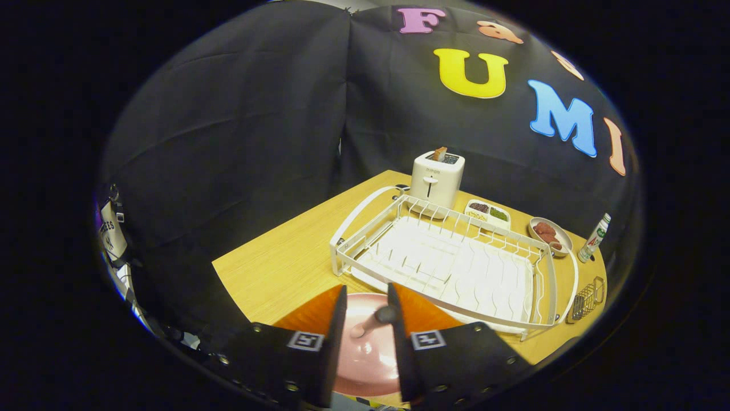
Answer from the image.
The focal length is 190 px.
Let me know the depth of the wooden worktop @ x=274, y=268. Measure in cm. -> 31.0 cm
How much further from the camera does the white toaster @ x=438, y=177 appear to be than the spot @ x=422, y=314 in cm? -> 33.1 cm
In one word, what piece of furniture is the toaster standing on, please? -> Table
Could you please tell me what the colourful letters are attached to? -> A black curtain
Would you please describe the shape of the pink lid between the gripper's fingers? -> The pink lid looks round.
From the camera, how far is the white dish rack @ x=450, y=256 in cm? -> 35.5 cm
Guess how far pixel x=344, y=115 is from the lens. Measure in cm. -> 85.5 cm
